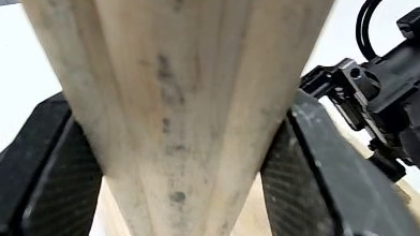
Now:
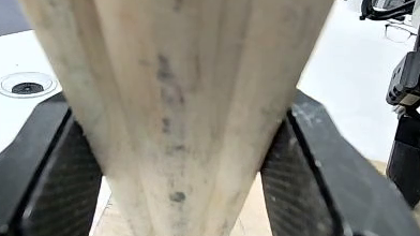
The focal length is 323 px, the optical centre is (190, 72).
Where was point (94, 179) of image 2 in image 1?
on the gripper
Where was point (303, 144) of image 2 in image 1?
on the gripper
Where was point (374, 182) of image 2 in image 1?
on the gripper
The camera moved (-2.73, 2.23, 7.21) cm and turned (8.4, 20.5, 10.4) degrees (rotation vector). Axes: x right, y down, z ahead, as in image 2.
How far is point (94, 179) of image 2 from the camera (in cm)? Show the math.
Same point in image 1: it moves with the camera, so can't triangulate
Depth ≈ 7.7 cm
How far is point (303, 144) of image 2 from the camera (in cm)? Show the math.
Same point in image 1: it moves with the camera, so can't triangulate
Depth ≈ 6.2 cm
